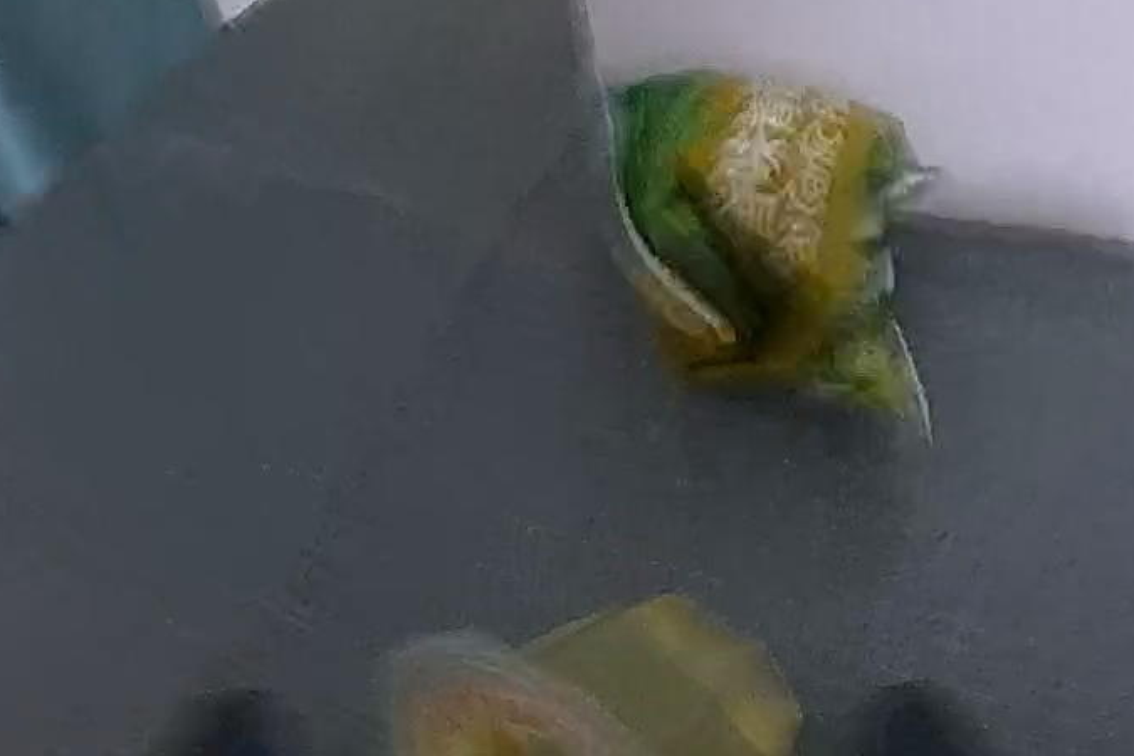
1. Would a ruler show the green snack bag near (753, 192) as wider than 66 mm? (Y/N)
N
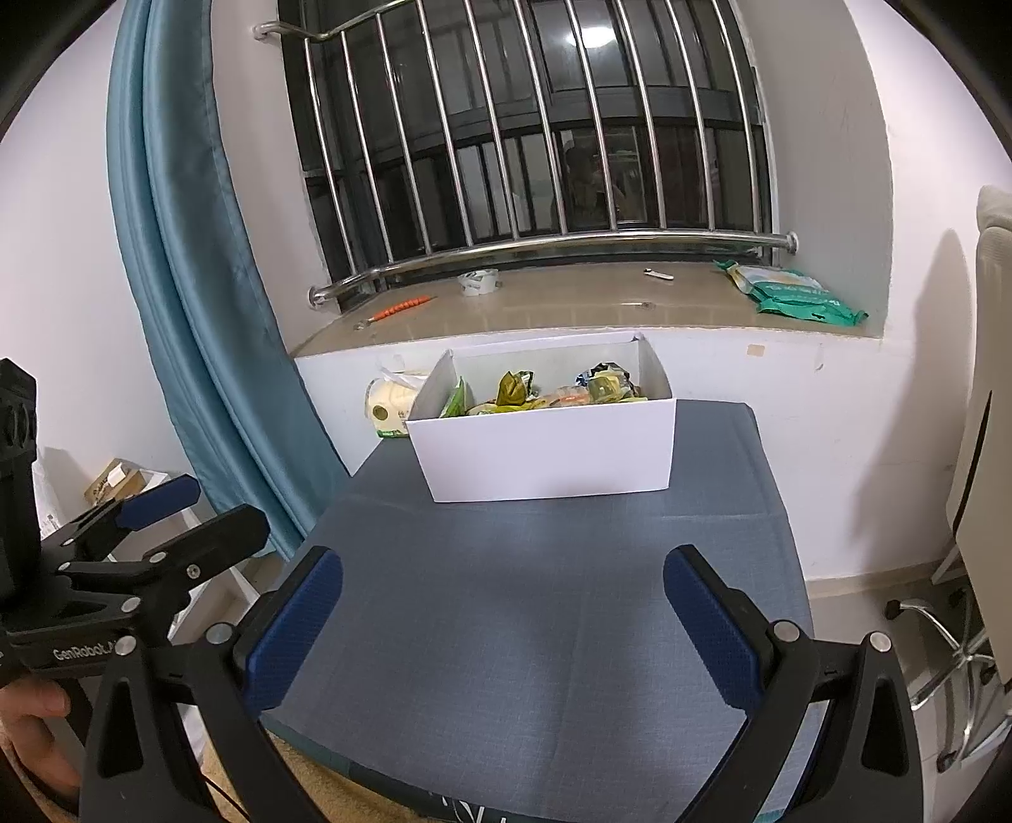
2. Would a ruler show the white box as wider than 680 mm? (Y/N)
N
